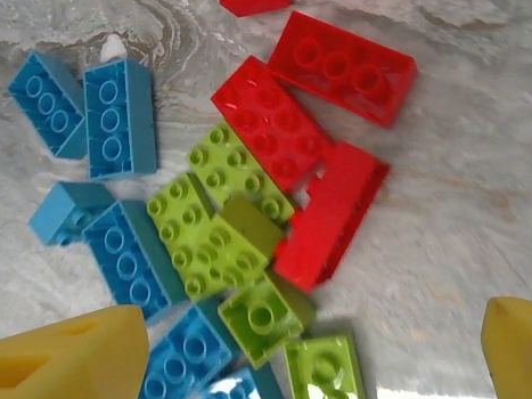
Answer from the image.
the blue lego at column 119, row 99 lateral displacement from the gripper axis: 10.6cm left
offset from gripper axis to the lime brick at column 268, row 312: 2.0cm left, 8.6cm down
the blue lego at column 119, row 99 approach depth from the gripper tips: 16.6cm
